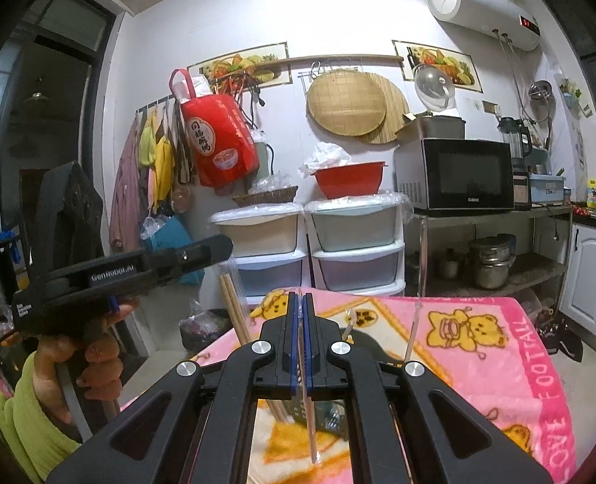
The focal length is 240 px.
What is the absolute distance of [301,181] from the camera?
938 millimetres

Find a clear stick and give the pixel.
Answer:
(412,331)

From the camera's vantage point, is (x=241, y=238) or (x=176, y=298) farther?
(x=176, y=298)

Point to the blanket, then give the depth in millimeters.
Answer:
(476, 359), 340 millimeters

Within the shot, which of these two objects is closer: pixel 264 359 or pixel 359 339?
pixel 264 359

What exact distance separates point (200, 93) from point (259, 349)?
101.3cm

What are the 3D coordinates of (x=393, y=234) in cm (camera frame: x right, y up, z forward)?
(34.4, 2.9, 81.6)

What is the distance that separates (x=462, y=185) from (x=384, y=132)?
1.627 feet

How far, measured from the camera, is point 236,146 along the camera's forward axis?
90.0 centimetres

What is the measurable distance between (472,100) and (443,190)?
0.883 metres

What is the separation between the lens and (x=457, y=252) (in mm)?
1023

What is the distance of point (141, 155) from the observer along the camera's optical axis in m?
1.035

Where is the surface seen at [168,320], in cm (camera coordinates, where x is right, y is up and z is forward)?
(-81.0, -49.4, 128.4)

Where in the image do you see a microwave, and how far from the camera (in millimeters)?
(455, 174), 697 millimeters

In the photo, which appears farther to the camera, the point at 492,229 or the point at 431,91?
the point at 492,229

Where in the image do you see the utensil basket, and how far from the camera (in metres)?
[329,415], 0.266 metres

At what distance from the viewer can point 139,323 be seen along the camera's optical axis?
1278mm

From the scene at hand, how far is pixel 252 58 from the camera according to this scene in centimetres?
99.5

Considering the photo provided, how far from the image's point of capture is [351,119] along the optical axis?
1.002 m

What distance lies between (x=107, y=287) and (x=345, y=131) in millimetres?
1116

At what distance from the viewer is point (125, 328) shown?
1239 millimetres

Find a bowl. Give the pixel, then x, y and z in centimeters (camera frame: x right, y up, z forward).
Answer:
(348, 180), at (17.8, 21.6, 81.0)
